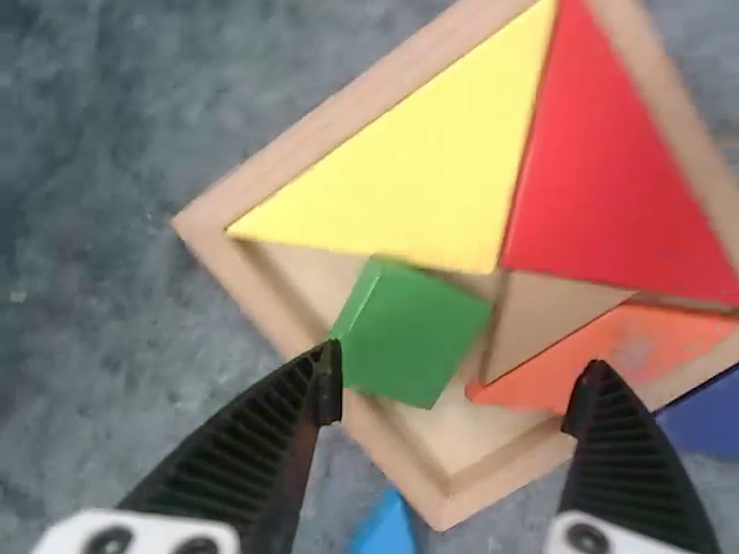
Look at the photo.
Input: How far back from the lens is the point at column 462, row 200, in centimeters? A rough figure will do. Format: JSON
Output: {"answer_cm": 13}
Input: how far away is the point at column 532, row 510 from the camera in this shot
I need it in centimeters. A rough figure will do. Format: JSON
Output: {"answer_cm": 17}
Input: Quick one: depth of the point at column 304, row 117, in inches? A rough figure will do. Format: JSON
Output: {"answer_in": 5}
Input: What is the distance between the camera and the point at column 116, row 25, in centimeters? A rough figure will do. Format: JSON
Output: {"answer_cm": 13}
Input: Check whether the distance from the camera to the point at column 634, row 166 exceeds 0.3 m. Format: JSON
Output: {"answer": false}
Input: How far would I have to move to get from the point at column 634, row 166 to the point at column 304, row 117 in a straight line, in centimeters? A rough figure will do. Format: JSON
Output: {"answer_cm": 8}
